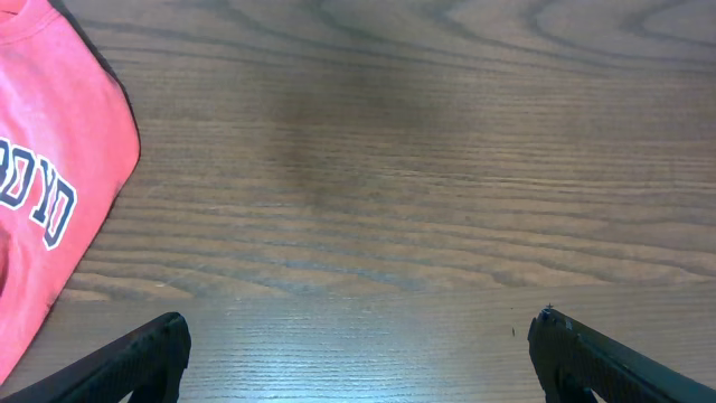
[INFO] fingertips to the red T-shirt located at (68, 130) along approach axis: 193 mm.
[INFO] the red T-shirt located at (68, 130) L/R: Left.
